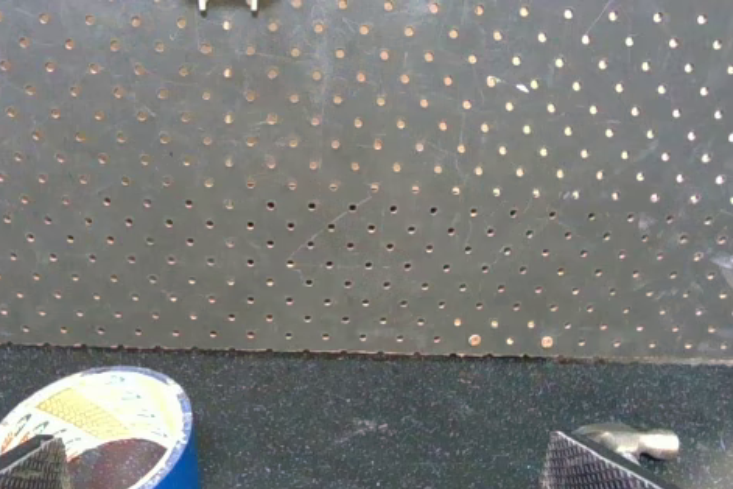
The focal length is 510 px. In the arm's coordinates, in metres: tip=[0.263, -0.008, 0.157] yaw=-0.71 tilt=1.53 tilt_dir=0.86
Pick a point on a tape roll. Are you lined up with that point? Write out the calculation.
Tape roll: at (114, 410)
Spot straight below the gripper: below the image
Offset right in the image ~ -0.102 m
Offset up in the image ~ 0.130 m
Image right, in the arm's axes = (cos(yaw), sin(yaw)) = (cos(-0.71), sin(-0.71)) = (0.758, -0.652)
Image up, in the arm's axes = (-sin(yaw), cos(yaw)) = (0.652, 0.758)
Move = offset right * image right + offset up * image up = -0.102 * (0.758, -0.652) + 0.130 * (0.652, 0.758) = (0.007, 0.165) m
New position = tip + move = (0.263, -0.008) + (0.007, 0.165) = (0.270, 0.157) m
Distance to move = sqrt(0.007**2 + 0.165**2) = 0.165 m
Lined up (within 0.02 m)? 0.165 >= 0.02, so no
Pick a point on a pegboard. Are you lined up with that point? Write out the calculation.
Pegboard: at (400, 176)
Spot straight below the gripper: below the image
Offset right in the image ~ 0.053 m
Offset up in the image ~ 0.233 m
Image right, in the arm's axes = (cos(yaw), sin(yaw)) = (cos(-0.71), sin(-0.71)) = (0.758, -0.652)
Image up, in the arm's axes = (-sin(yaw), cos(yaw)) = (0.652, 0.758)
Move = offset right * image right + offset up * image up = 0.053 * (0.758, -0.652) + 0.233 * (0.652, 0.758) = (0.192, 0.142) m
New position = tip + move = (0.263, -0.008) + (0.192, 0.142) = (0.455, 0.134) m
Distance to move = sqrt(0.192**2 + 0.142**2) = 0.239 m
Lined up (within 0.02 m)? 0.239 >= 0.02, so no
